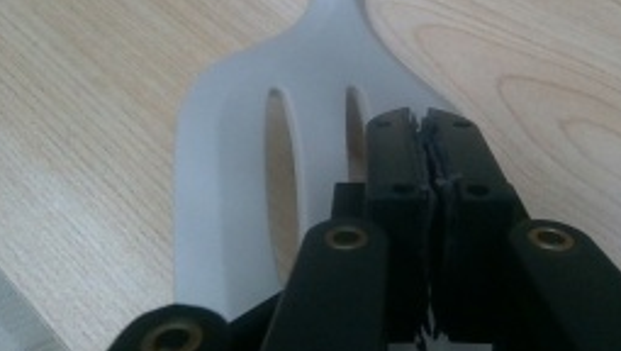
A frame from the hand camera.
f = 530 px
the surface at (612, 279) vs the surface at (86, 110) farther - the surface at (86, 110)
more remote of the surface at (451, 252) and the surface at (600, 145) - the surface at (600, 145)
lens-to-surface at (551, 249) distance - 0.067 meters
